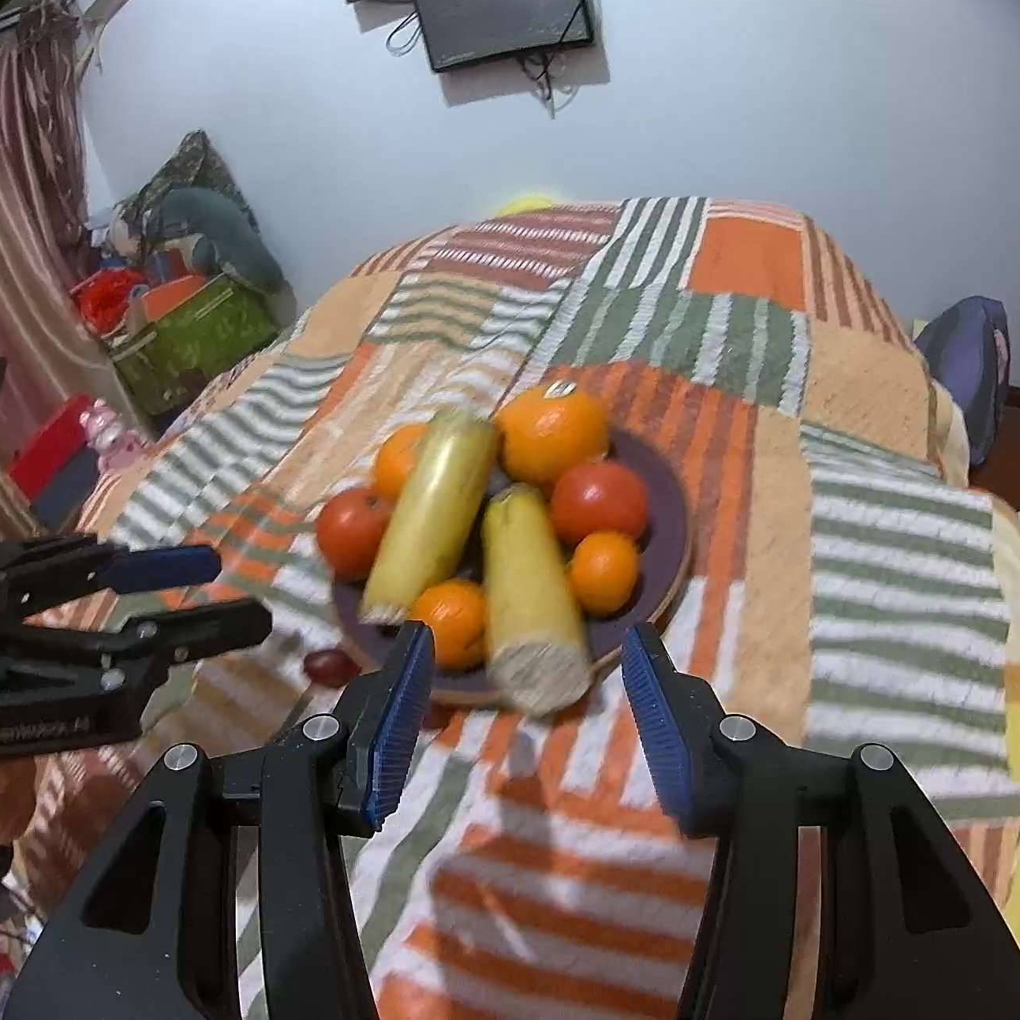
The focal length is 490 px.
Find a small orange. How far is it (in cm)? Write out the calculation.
Position in the image: (607, 558)
Edges: (603, 531), (603, 616)
Apparent size = 616 − 531 = 85 px
Physical size ≈ 3.6 cm
Depth = focal length × physical size ÷ apparent size = 490 × 3.6 ÷ 85 = 20.8 cm
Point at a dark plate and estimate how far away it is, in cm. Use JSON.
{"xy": [667, 540], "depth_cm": 21.9}
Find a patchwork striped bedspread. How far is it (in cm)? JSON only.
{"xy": [861, 598], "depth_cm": 18.7}
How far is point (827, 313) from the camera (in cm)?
35.2
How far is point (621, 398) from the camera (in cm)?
32.4
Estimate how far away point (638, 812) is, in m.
0.155
